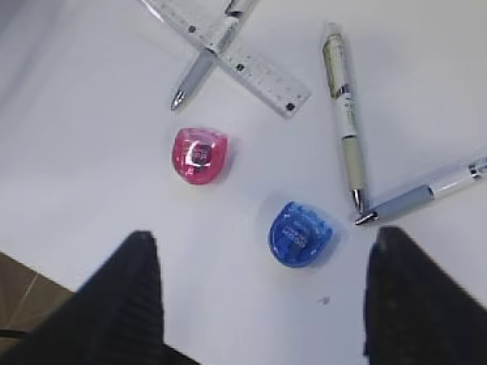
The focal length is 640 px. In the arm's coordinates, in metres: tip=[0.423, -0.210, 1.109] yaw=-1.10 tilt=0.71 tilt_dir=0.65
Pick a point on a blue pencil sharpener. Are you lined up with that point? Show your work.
Blue pencil sharpener: at (299, 234)
Spot straight below the gripper: (327, 278)
Offset right in the picture ≈ -0.017 m
Offset up in the picture ≈ 0.029 m
Picture right, in the arm's axes = (cos(yaw), sin(yaw)) = (cos(-1.10), sin(-1.10)) = (0.454, -0.891)
Picture up, in the arm's axes = (-sin(yaw), cos(yaw)) = (0.891, 0.454)
Move = offset right · picture right + offset up · picture up = -0.017 · (0.454, -0.891) + 0.029 · (0.891, 0.454) = (0.018, 0.028) m
Goal = tip + move = (0.423, -0.210) + (0.018, 0.028) = (0.441, -0.182) m
Distance to move = √(0.018² + 0.028²) = 0.033 m
Lined up (within 0.02 m)? 0.033 ≥ 0.02, so no
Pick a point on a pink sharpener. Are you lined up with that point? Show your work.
Pink sharpener: at (199, 156)
Spot straight below the gripper: (327, 278)
Offset right in the picture ≈ -0.088 m
Offset up in the picture ≈ 0.086 m
Picture right, in the arm's axes = (cos(yaw), sin(yaw)) = (cos(-1.10), sin(-1.10)) = (0.454, -0.891)
Picture up, in the arm's axes = (-sin(yaw), cos(yaw)) = (0.891, 0.454)
Move = offset right · picture right + offset up · picture up = -0.088 · (0.454, -0.891) + 0.086 · (0.891, 0.454) = (0.037, 0.117) m
Goal = tip + move = (0.423, -0.210) + (0.037, 0.117) = (0.460, -0.093) m
Distance to move = √(0.037² + 0.117²) = 0.123 m
Lined up (within 0.02 m)? 0.123 ≥ 0.02, so no
